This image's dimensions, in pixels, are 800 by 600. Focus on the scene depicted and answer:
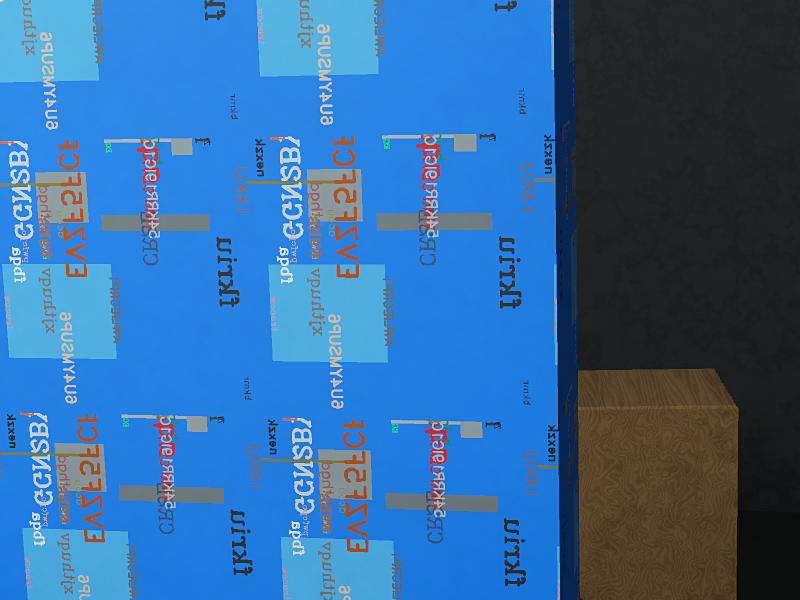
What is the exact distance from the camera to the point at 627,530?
8.038 feet

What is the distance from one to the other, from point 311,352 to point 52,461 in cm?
6.5

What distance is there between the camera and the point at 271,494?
33.5cm

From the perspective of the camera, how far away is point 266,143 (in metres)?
0.321

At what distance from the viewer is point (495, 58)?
30.9 cm

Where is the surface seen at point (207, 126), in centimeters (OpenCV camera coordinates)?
(-4.0, -3.6, 32.2)

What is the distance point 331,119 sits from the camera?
0.317 meters

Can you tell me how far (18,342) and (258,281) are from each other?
57 millimetres

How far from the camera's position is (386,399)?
0.326 m

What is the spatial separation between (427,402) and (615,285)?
315.1cm

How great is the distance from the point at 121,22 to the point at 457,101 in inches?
2.84

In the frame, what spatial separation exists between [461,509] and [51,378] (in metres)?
0.094

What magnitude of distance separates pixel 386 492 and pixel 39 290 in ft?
0.285

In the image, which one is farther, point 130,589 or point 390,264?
point 130,589

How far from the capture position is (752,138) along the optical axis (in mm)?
3315

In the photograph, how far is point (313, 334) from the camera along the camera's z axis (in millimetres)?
326

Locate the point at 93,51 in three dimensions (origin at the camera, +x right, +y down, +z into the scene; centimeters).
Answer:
(-6.4, -5.2, 32.4)

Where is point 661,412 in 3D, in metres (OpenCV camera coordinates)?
(0.406, 0.175, 2.412)

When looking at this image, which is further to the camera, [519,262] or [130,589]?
[130,589]

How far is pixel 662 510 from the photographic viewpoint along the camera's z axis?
2440 millimetres
